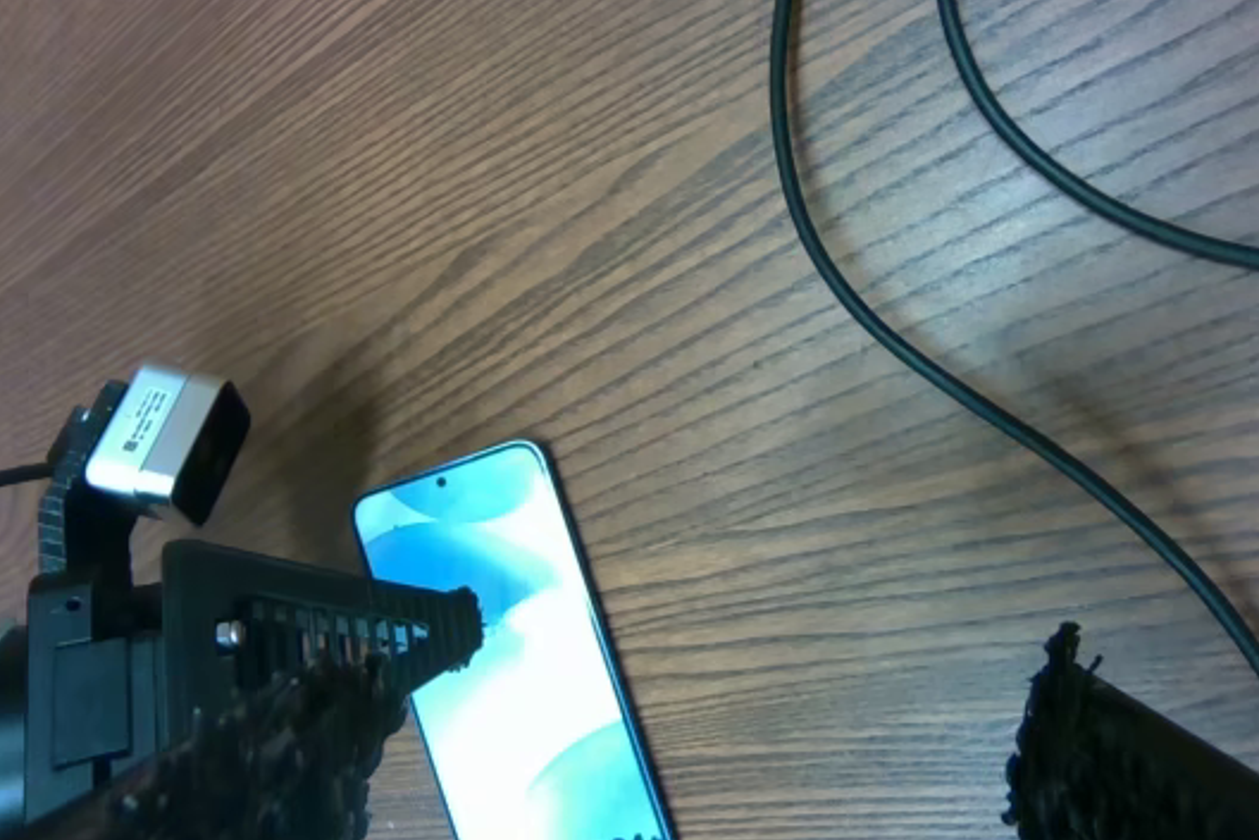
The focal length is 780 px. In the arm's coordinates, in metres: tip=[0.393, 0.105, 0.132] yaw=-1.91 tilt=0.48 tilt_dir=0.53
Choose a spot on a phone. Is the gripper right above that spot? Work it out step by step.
Phone: at (528, 724)
Going straight down, the gripper lands at: (890, 479)
Error right in the image: about -0.124 m
Error up in the image: about -0.099 m
Image right, in the arm's axes = (cos(yaw), sin(yaw)) = (cos(-1.91), sin(-1.91)) = (-0.333, -0.943)
Image up, in the arm's axes = (-sin(yaw), cos(yaw)) = (0.943, -0.333)
Move = error right * image right + error up * image up = -0.124 * (-0.333, -0.943) + (-0.099) * (0.943, -0.333) = (-0.052, 0.150) m
New position = tip + move = (0.393, 0.105) + (-0.052, 0.150) = (0.341, 0.255) m
Distance to move = sqrt((-0.052)^2 + 0.150^2) = 0.159 m
Lined up (within 0.02 m)? 0.159 >= 0.02, so no
